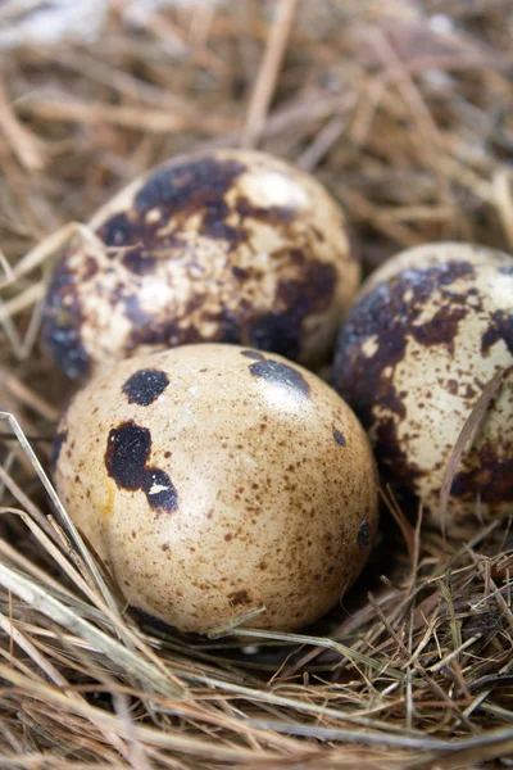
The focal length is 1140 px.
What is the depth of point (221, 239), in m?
0.12
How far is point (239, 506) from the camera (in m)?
0.10
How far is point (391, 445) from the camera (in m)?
0.11
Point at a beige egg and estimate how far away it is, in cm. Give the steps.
Location: (218, 485)
Edge pixels: (62, 419), (370, 549)
Apparent span = √((370 − 62)² + (549 − 419)²) = 334 px
Actual span ≈ 3.0 cm
Distance from the camera = focal length × actual span ÷ apparent span = 1140 × 3.0 ÷ 334 = 10.2 cm
